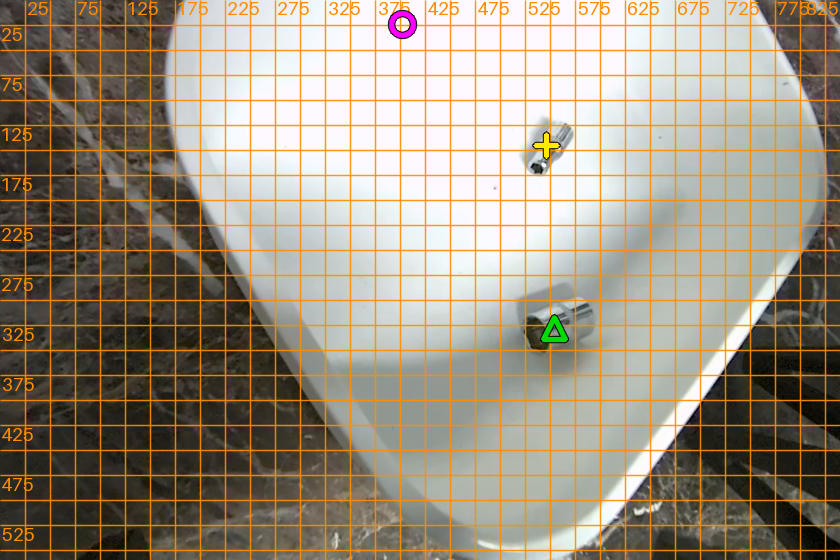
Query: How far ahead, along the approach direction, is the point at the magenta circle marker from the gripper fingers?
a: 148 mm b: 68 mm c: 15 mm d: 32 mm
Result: a
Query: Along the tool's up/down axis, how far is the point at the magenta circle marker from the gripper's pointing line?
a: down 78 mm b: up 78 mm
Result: b
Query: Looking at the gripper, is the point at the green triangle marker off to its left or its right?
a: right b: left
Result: a
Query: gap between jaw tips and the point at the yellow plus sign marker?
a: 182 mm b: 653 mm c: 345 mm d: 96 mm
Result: a
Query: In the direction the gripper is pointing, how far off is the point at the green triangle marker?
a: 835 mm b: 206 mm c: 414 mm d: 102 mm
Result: d
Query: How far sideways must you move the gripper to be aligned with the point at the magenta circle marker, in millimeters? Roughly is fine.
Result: Left 2 mm
